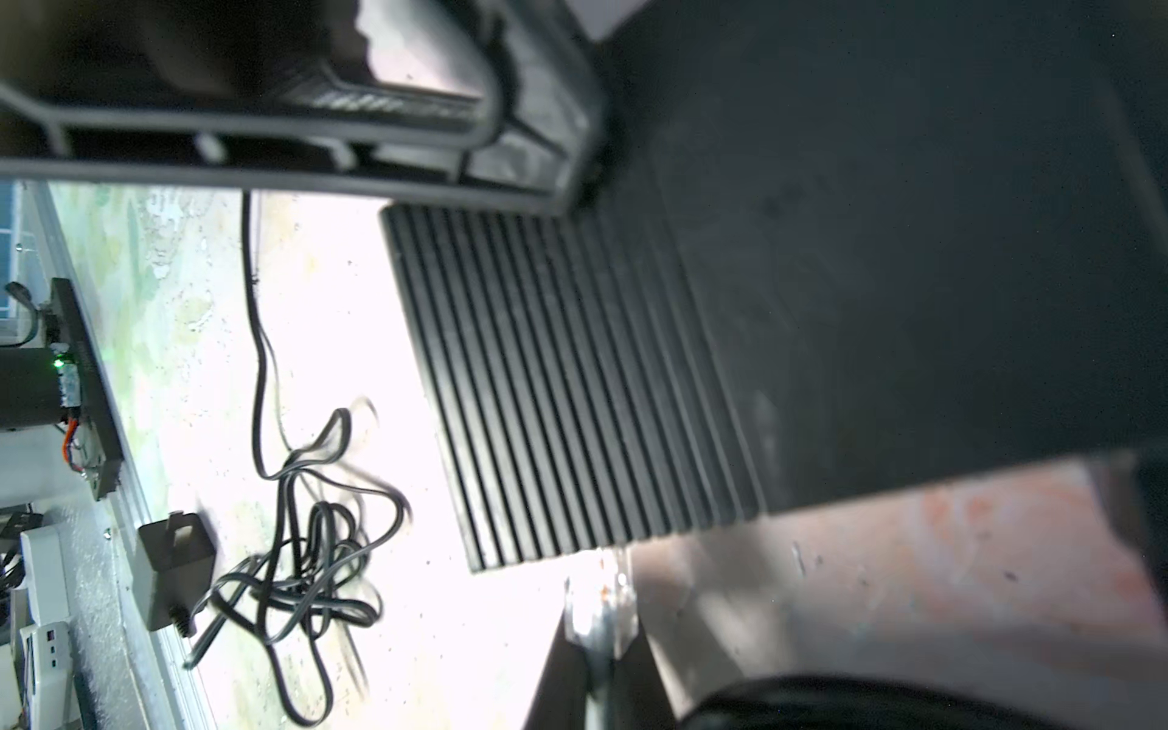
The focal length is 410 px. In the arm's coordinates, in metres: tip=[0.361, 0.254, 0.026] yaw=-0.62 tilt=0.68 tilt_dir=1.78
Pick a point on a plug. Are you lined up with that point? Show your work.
Plug: pixel (600, 601)
Spot straight below the gripper: (609, 597)
Gap right in the image ~ 0.007 m (measured in the arm's xy plane; from this camera angle, the point appears left of the landing spot)
Gap up in the image ~ 0.009 m
Image right, in the arm's axes = (cos(yaw), sin(yaw)) = (cos(-0.62), sin(-0.62)) = (0.814, -0.581)
Image up, in the arm's axes = (-sin(yaw), cos(yaw)) = (0.581, 0.814)
Move = gap right * image right + gap up * image up = 0.007 * (0.814, -0.581) + 0.009 * (0.581, 0.814) = (0.011, 0.003) m
Target = tip + move = (0.361, 0.254) + (0.011, 0.003) = (0.372, 0.257) m
Distance to move = sqrt(0.011**2 + 0.003**2) = 0.011 m
Lined up (within 0.02 m)? 0.011 < 0.02, so yes
